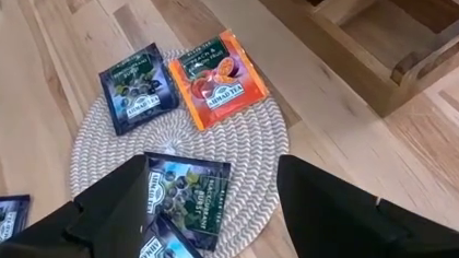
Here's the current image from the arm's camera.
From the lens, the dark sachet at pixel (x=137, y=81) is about 13.3 inches away.
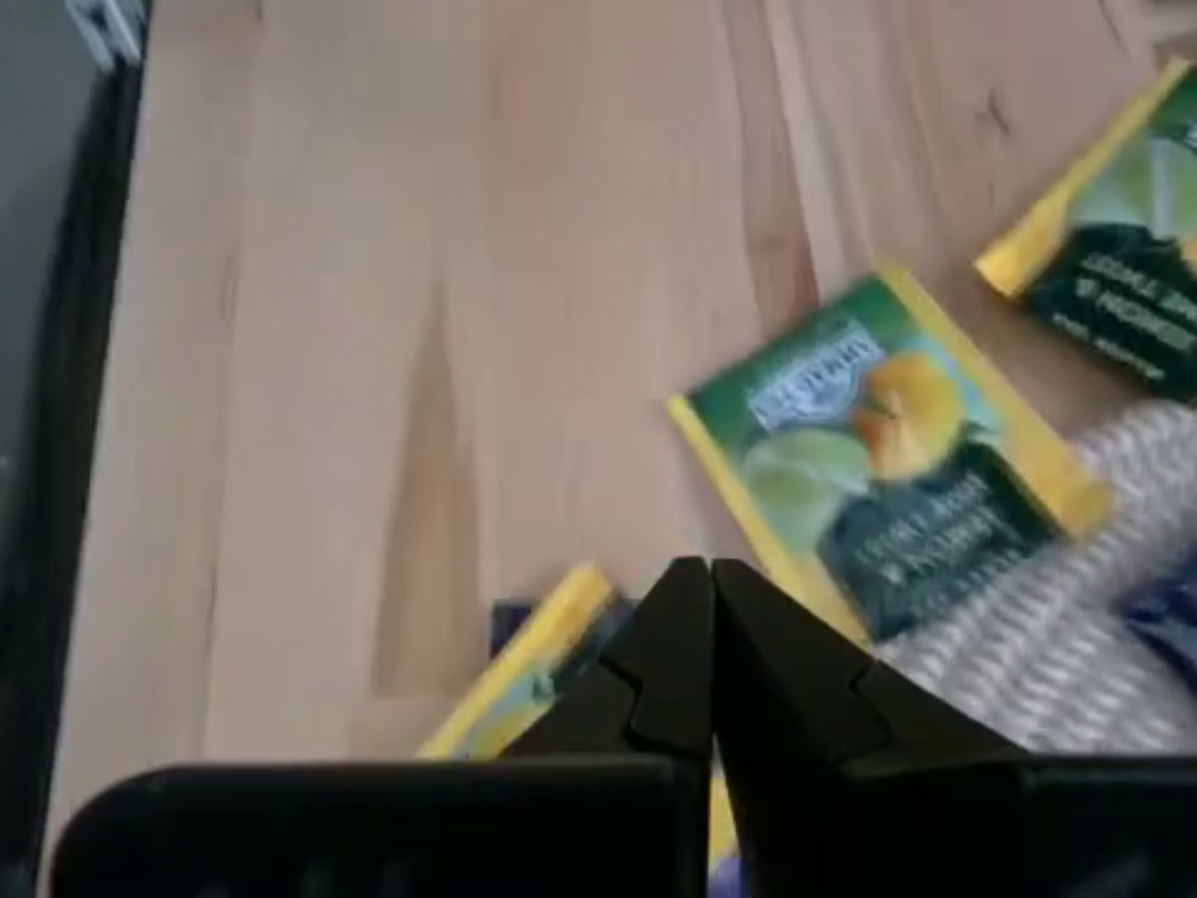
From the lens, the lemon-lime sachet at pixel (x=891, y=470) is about 6.9 inches away.
